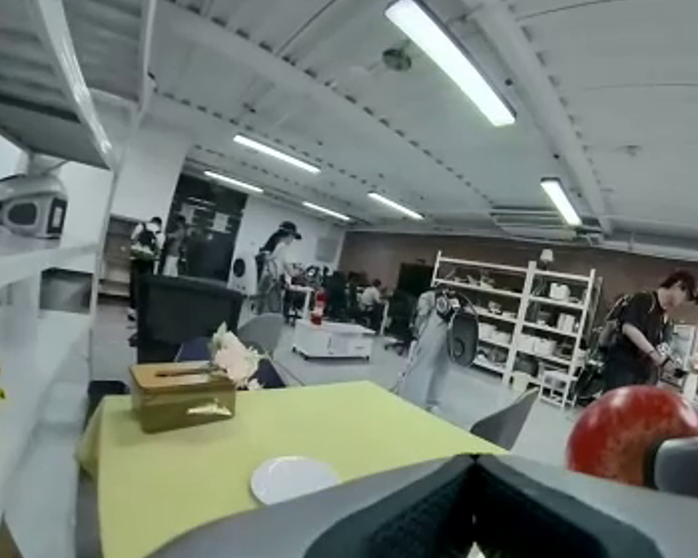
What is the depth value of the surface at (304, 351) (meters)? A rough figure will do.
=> About 3.9m.
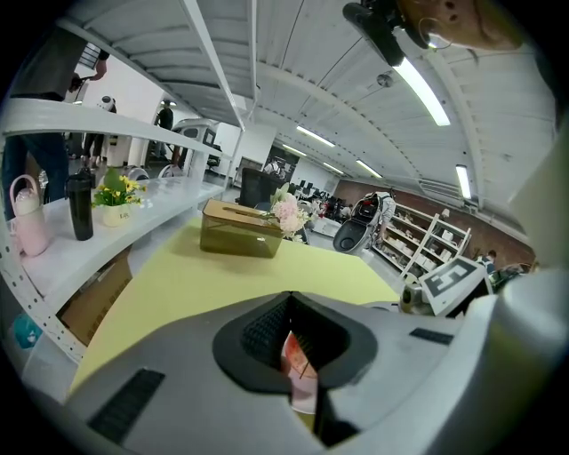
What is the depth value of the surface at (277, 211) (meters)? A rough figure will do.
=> About 0.3m.
